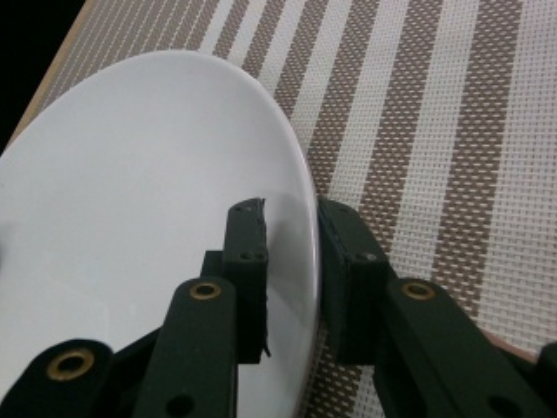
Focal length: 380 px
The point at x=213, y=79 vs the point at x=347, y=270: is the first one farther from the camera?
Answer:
yep
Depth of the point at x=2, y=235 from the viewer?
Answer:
about 0.184 m
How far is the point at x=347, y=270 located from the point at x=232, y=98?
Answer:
about 0.079 m
